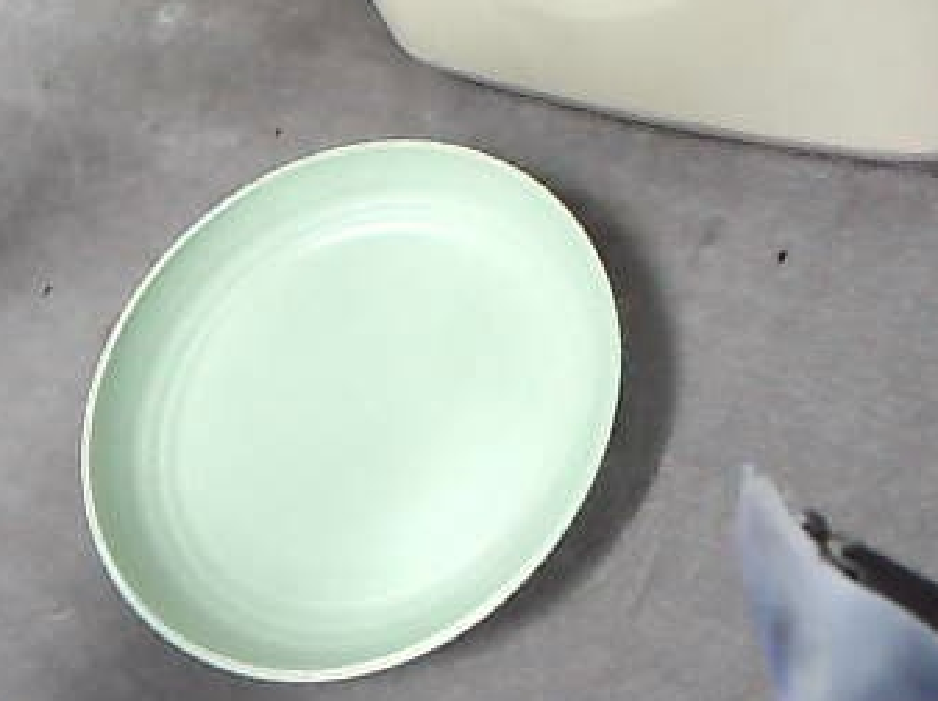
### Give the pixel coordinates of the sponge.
Not visible

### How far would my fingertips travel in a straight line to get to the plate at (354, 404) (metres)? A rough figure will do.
0.31 meters

